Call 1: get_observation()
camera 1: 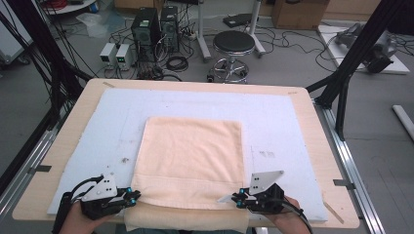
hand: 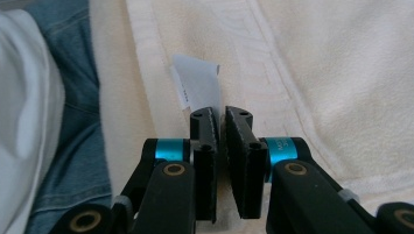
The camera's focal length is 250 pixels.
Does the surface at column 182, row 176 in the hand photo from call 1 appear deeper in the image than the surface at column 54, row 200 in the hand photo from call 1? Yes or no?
No

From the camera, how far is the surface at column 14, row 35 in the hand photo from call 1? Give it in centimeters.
24.5 cm

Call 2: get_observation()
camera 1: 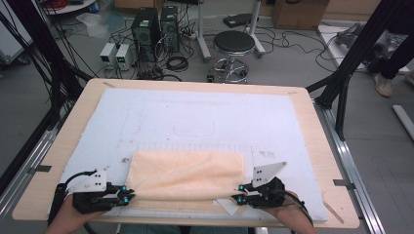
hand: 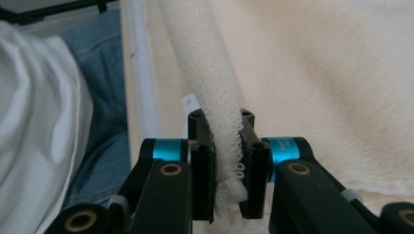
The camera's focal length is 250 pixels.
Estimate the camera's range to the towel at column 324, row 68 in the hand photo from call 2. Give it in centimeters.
18.5 cm

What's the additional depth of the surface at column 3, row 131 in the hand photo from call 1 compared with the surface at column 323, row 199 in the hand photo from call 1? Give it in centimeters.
13.5 cm

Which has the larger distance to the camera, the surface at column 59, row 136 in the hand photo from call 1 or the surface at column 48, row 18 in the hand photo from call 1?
The surface at column 48, row 18 in the hand photo from call 1

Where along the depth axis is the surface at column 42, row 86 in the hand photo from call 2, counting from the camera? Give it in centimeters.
25.0 cm

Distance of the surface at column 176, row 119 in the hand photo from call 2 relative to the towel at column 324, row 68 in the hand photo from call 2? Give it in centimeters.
11.1 cm

